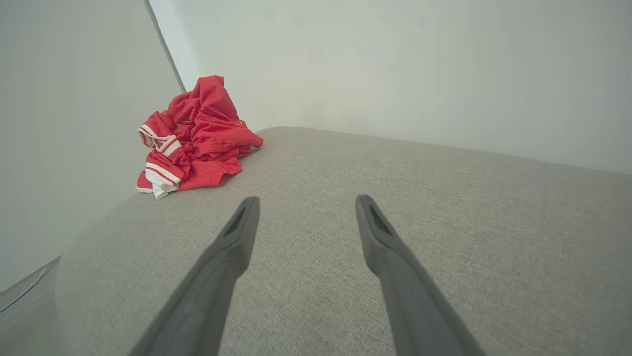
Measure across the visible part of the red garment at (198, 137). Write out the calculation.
True span ~ 21.5 cm
Edge pixels: (138, 178), (236, 113)
Apparent span = sqrt((236 - 138)**2 + (178 - 113)**2) = 118 px
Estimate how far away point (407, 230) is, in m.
0.213
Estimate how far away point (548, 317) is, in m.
0.137
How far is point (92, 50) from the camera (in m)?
0.736
